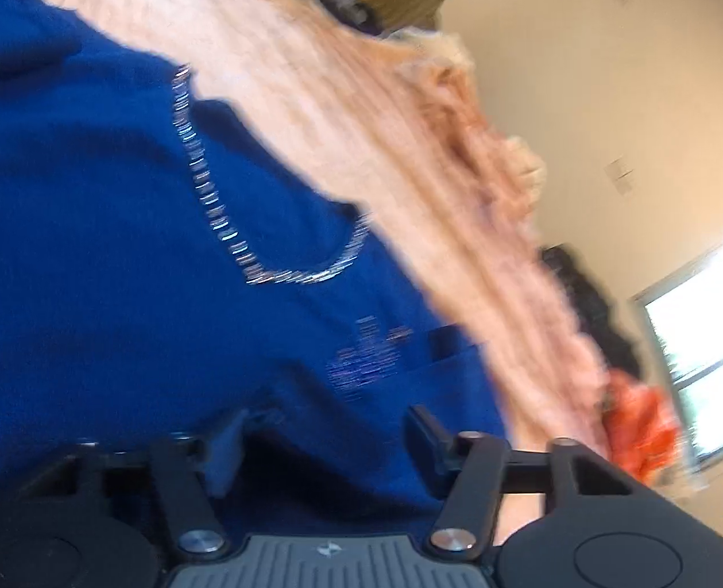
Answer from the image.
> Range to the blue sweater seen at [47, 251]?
About 11.1cm.
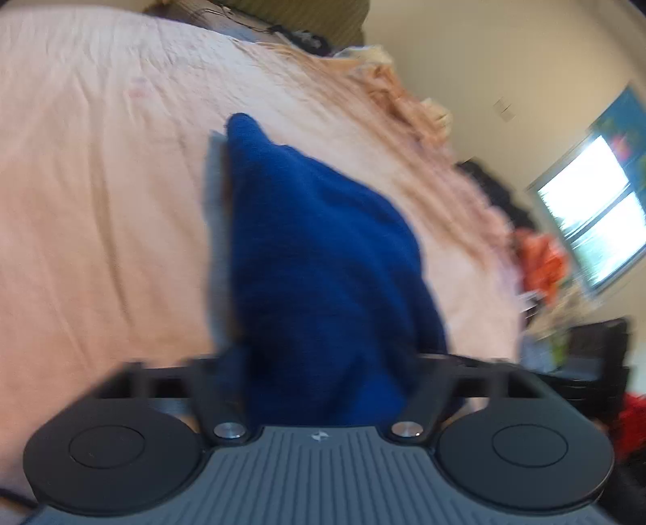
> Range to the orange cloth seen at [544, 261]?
About 86.7cm.
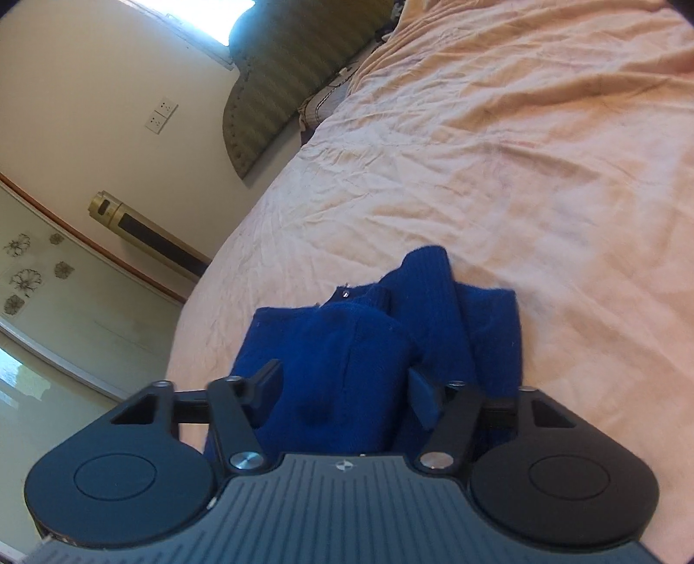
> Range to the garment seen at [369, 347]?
About 15.3cm.
